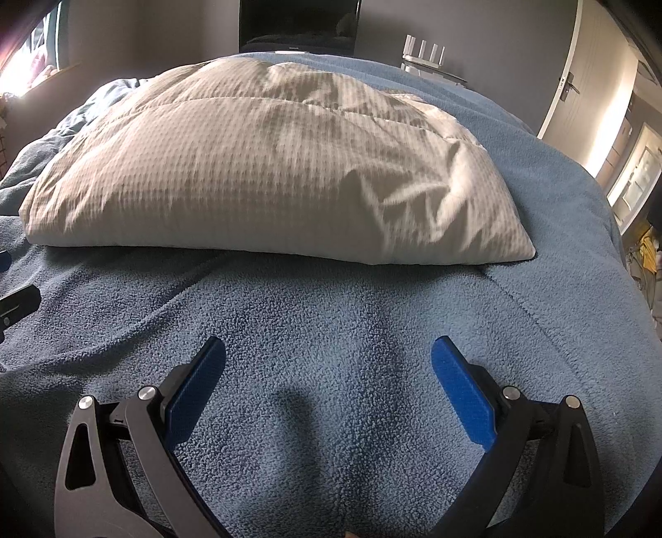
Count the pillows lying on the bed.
There is one pillow on the bed.

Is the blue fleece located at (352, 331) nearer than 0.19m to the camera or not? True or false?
True

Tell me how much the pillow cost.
Can't tell from the photo.

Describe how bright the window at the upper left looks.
Very bright, overexposed.

